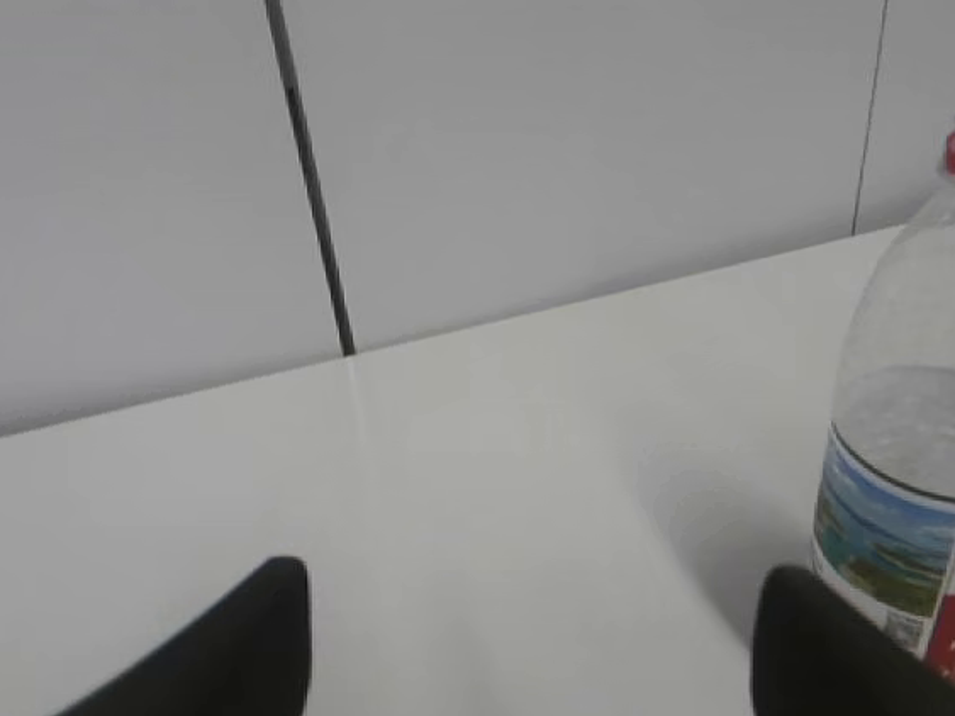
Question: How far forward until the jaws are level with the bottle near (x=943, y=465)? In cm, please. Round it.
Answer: About 10 cm, forward only.

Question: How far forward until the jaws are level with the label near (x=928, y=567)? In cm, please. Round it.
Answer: About 11 cm, forward only.

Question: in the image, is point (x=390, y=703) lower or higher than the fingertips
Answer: Point (x=390, y=703) is lower in the image.

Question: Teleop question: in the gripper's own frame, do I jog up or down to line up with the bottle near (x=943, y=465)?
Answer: The gripper should go down.

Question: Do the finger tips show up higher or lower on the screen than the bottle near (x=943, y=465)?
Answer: In the 2D image, the finger tips appear lower than the bottle near (x=943, y=465).

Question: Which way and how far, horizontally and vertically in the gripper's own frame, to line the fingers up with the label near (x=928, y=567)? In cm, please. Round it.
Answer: It's 11 cm to the right and 6 cm down in the gripper's frame.

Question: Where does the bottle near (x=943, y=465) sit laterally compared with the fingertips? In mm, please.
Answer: 109 mm to the right, approximately.

